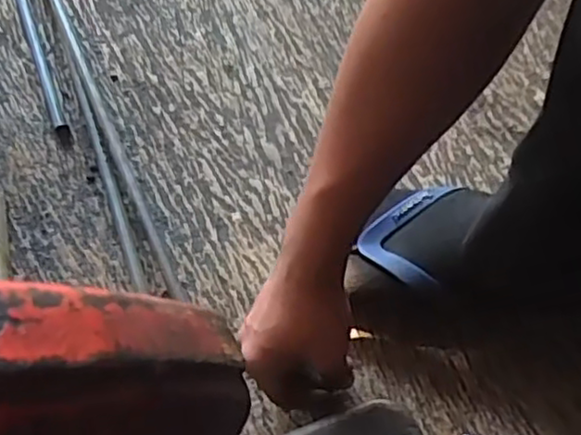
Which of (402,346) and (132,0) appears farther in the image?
(132,0)

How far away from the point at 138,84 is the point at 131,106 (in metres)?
0.027

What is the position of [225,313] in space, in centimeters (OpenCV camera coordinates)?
(-5.5, 8.0, 56.0)

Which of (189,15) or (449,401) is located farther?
(189,15)

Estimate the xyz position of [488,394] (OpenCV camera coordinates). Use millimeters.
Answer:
(152, 138, 539)

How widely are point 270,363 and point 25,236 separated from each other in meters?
0.259

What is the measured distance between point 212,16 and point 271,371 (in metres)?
0.401

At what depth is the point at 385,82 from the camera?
0.375 m

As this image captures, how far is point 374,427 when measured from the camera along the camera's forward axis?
0.455m

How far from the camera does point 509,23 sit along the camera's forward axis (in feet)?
1.190

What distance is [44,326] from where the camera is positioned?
0.084 meters

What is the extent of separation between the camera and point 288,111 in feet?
2.175

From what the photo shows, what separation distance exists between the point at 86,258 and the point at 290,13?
337mm

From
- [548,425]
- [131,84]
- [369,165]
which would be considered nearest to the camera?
[369,165]

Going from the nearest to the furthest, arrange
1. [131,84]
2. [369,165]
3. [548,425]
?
[369,165] → [548,425] → [131,84]

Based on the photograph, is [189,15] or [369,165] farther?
[189,15]

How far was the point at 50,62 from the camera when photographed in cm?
67.1

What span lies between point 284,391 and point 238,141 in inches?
9.97

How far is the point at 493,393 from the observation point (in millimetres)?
541

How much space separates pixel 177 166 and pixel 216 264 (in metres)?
0.107

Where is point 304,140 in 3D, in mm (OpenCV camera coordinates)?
(11, -72, 648)

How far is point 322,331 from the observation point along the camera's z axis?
18.00 inches

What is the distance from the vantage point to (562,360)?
56.8cm
